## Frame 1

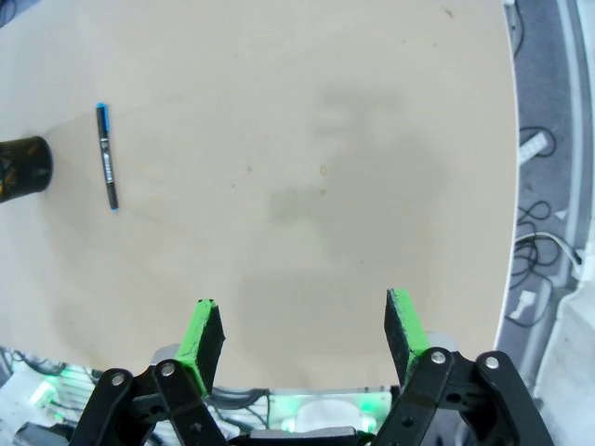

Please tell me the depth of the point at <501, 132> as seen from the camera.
0.318 m
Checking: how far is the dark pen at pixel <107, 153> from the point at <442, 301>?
0.442 m
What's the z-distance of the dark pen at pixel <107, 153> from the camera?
0.351 m
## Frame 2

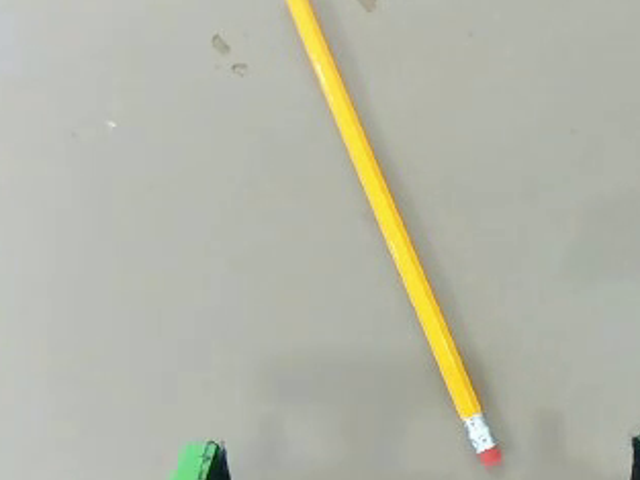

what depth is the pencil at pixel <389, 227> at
0.244 m
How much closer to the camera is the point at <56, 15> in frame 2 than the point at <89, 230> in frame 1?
0.087 m
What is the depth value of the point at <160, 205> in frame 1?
0.369 m
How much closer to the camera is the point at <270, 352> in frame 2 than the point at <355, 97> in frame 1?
0.068 m
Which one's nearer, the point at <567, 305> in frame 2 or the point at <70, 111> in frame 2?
the point at <567, 305> in frame 2
